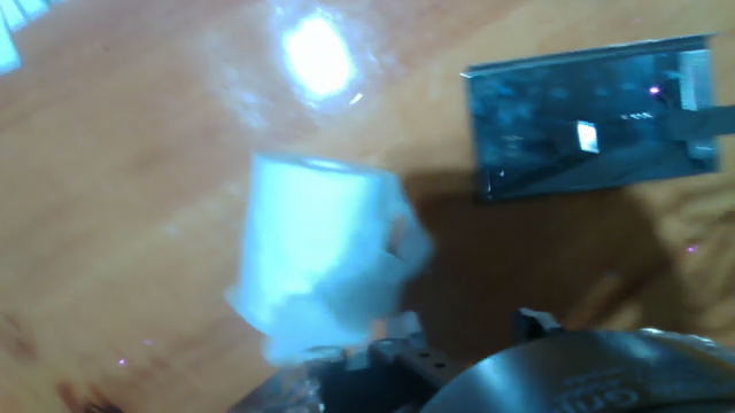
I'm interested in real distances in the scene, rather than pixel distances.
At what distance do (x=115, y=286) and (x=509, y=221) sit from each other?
307mm

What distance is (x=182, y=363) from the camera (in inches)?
16.24

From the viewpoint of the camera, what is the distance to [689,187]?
40.5cm

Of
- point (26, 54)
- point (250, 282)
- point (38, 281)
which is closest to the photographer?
point (250, 282)

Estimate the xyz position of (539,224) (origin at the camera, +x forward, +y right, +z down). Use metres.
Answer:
(0.405, 0.128, 0.011)

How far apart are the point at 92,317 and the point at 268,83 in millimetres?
226

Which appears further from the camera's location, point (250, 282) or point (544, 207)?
point (544, 207)

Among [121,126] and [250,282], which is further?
[121,126]

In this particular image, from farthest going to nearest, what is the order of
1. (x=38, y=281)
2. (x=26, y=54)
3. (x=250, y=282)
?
(x=38, y=281), (x=26, y=54), (x=250, y=282)

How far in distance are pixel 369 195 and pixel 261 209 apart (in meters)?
0.07

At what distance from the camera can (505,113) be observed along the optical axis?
38.7 centimetres

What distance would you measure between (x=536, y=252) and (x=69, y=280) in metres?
0.36

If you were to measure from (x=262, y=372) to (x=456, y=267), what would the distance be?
176mm

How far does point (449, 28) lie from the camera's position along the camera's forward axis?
0.38 metres

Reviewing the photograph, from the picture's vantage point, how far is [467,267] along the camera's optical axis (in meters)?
0.41

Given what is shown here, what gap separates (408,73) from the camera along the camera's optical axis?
15.10 inches

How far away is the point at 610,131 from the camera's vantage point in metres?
0.39

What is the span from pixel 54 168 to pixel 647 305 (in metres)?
0.47

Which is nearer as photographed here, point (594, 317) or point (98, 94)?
point (98, 94)

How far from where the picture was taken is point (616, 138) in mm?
391

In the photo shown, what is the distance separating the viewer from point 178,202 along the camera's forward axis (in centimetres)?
39.2

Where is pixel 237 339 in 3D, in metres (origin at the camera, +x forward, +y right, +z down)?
(0.411, -0.109, 0.102)

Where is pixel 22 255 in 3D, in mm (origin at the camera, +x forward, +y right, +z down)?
(394, -267, 34)
